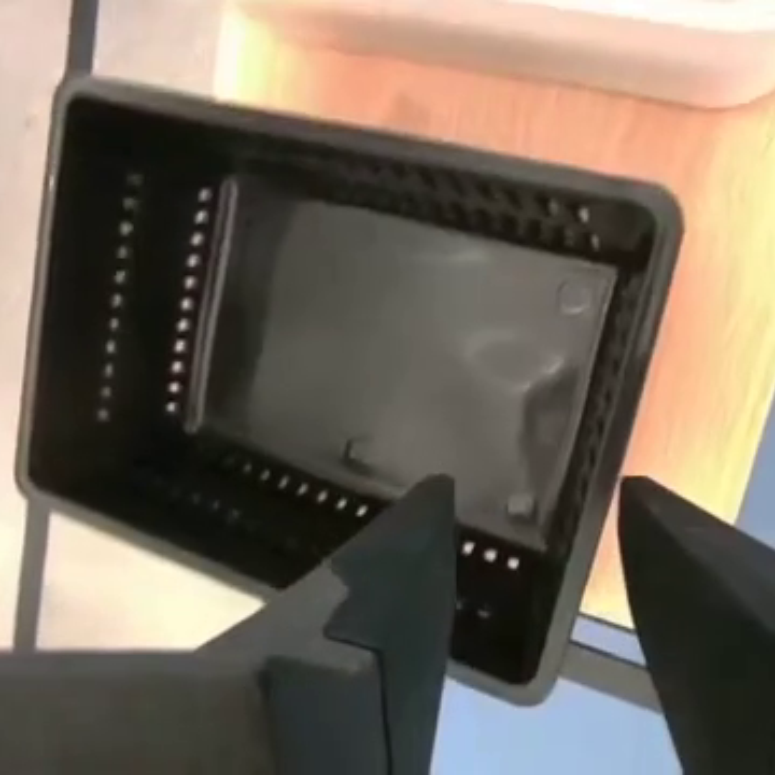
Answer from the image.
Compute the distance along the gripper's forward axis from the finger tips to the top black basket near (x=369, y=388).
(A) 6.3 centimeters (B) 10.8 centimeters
(B)
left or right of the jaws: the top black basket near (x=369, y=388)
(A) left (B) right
(A)
